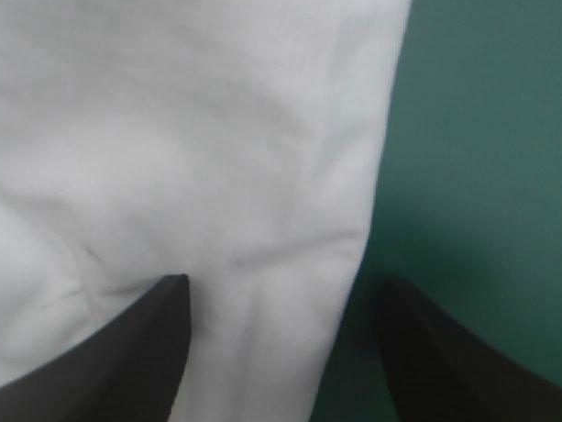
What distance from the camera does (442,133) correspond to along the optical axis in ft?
0.390

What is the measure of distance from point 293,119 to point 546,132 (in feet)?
0.215

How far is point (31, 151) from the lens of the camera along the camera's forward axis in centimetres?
12.1

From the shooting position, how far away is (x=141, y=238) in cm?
12.1

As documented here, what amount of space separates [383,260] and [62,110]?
95 millimetres

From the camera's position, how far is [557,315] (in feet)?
0.417

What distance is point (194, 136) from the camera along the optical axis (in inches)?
4.70

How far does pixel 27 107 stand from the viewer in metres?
0.119

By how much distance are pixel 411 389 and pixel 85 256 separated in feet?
0.288

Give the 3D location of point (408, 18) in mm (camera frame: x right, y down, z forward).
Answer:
(32, -49, 114)

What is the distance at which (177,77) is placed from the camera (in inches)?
4.60

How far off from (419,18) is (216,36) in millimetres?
52

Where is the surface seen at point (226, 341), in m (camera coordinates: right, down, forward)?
(-0.015, 0.036, 0.126)

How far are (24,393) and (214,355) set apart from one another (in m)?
0.063

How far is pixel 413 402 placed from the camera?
0.099 metres

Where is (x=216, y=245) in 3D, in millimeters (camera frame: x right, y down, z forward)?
(-17, 9, 120)

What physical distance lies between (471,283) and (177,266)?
80 mm

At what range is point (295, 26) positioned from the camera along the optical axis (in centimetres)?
11.5
